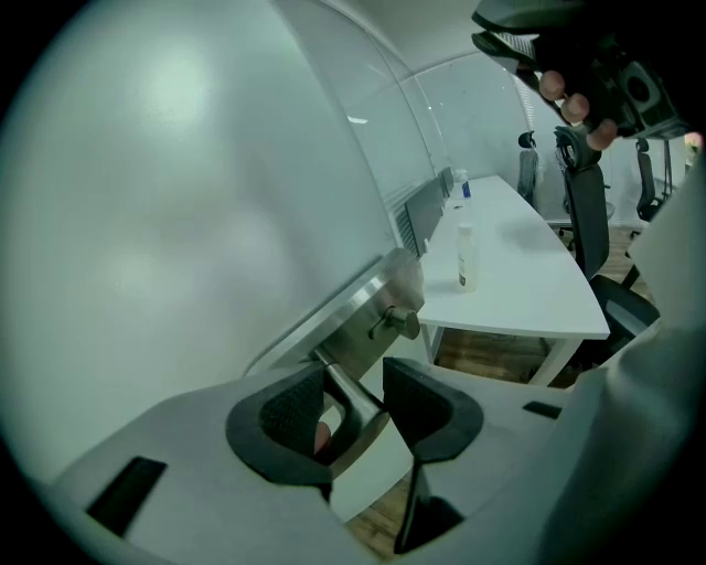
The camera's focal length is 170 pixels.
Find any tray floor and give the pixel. I can't find the tray floor in this picture.
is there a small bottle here yes
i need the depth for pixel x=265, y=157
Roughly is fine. 191 mm
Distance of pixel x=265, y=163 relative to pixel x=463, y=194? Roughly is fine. 1386 mm
